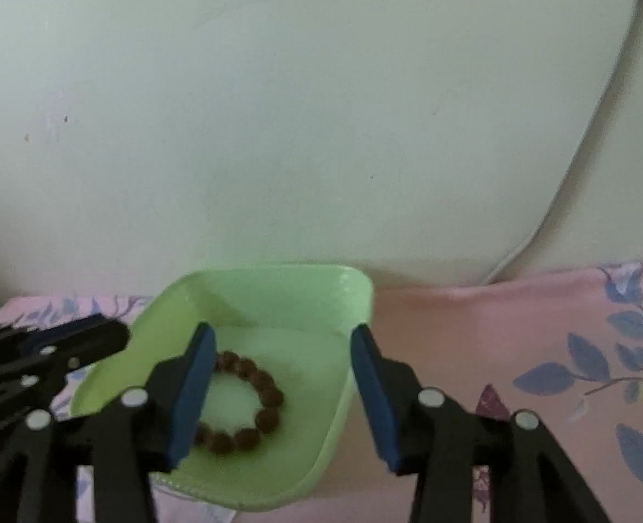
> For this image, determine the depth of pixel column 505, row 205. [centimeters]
19.8 centimeters.
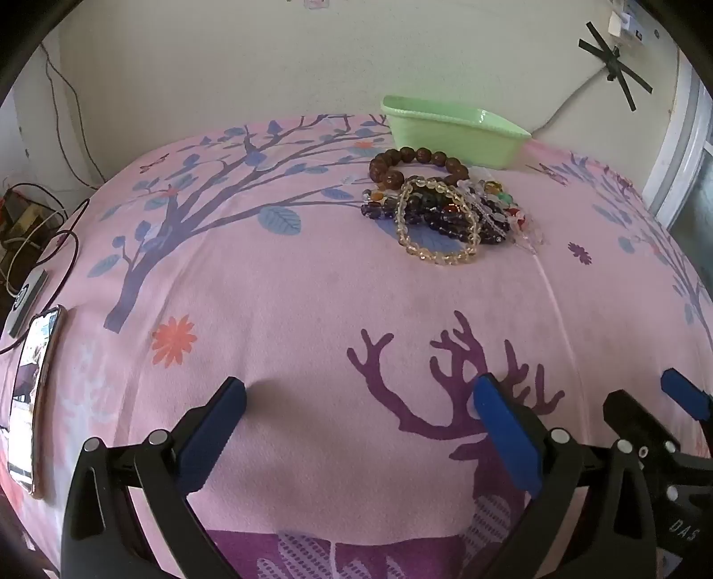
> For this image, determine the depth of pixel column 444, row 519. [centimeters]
8.0 centimeters.
